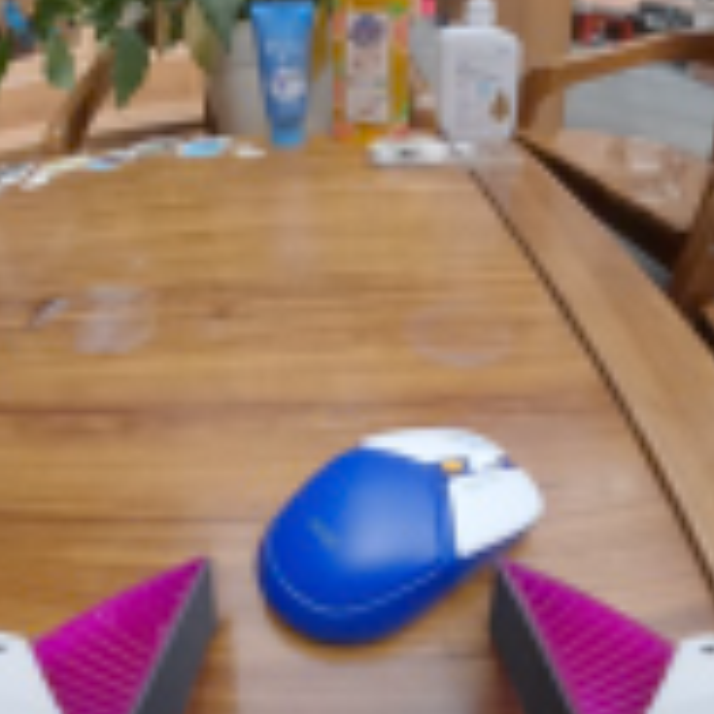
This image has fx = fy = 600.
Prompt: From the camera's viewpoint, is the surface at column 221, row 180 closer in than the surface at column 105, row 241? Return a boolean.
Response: false

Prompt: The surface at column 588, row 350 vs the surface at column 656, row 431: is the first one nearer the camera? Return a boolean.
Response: false

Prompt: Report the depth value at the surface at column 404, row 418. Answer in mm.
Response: 271 millimeters

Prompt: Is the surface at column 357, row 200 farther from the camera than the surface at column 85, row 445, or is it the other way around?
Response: the surface at column 357, row 200

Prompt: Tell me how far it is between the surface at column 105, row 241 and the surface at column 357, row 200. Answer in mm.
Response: 204 millimeters

